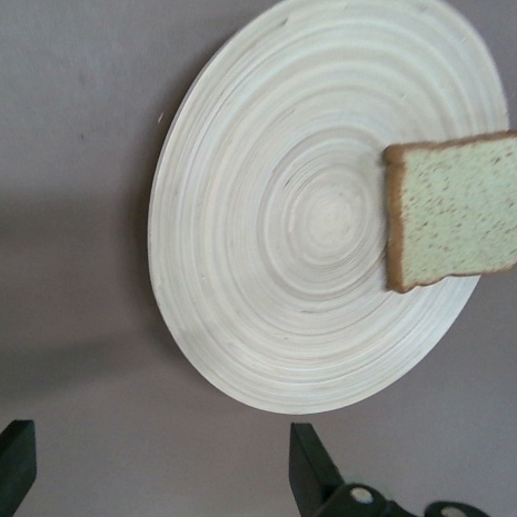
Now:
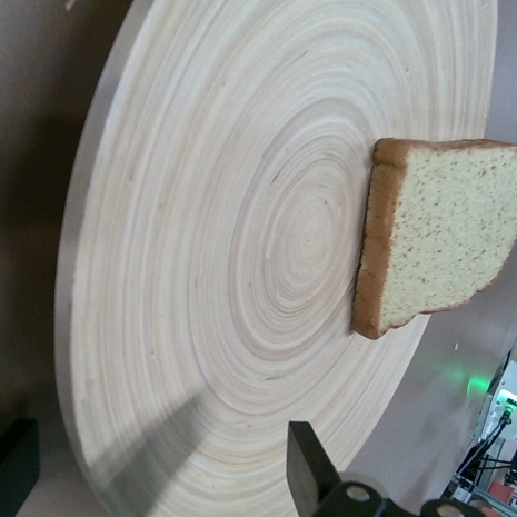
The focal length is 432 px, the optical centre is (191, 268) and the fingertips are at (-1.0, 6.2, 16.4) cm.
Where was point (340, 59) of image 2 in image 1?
[329, 105]
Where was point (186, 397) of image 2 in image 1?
[231, 307]
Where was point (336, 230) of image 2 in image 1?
[357, 212]
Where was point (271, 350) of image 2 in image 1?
[304, 293]
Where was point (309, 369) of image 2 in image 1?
[345, 311]
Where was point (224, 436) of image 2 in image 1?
[263, 338]
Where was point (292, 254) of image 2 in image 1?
[314, 229]
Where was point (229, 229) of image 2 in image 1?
[254, 214]
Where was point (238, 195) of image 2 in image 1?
[257, 195]
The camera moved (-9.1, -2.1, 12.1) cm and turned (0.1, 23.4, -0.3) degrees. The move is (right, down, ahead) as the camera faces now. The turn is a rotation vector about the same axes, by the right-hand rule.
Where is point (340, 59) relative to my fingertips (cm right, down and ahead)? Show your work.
In image 1: (329, 105)
Lens distortion: small
Without the rotation = (329, 105) rotated by (-0.1, -23.4, 0.3) degrees = (149, 113)
Shift in x = 149 - 340 = -191 px
Pixels from centre = 149 - 191 = -42 px
Depth = (focal length * move right - pixels from centre * move ahead) / shift = (432 * (-9.1) - (-42) * 12.1) / (-191) = (-3931.2 - (-508.2)) / (-191) = -3423 / (-191) = 17.9 cm
Right of the camera = (x - centre x) * depth / focal length = (340 - 191) * 17.9 / 432 = 6.2 cm
Down from the camera = (y - centre y) * depth / focal length = (59 - 268) * 17.9 / 432 = -8.7 cm
From the fingertips = (right, down, depth) - fingertips = (6.2, -8.7, 17.9) - (-1.0, 6.2, 16.4) = (7.2, -14.9, 1.5) cm
Between the fingers? no
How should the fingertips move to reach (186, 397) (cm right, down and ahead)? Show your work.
In image 1: (231, 307)
Lens distortion: small
Without the rotation = (231, 307) rotated by (-0.1, -23.4, 0.3) degrees = (49, 309)
Shift in x = 49 - 186 = -137 px
Pixels from centre = 49 - 191 = -142 px
Depth = (focal length * move right - pixels from centre * move ahead) / shift = (432 * (-9.1) - (-142) * 12.1) / (-137) = (-3931.2 - (-1718.2)) / (-137) = -2213 / (-137) = 16.2 cm
Right of the camera = (x - centre x) * depth / focal length = (186 - 191) * 16.2 / 432 = -0.2 cm
Down from the camera = (y - centre y) * depth / focal length = (397 - 268) * 16.2 / 432 = 4.8 cm
From the fingertips = (right, down, depth) - fingertips = (-0.2, 4.8, 16.2) - (-1.0, 6.2, 16.4) = (0.8, -1.4, -0.2) cm
Between the fingers? maybe
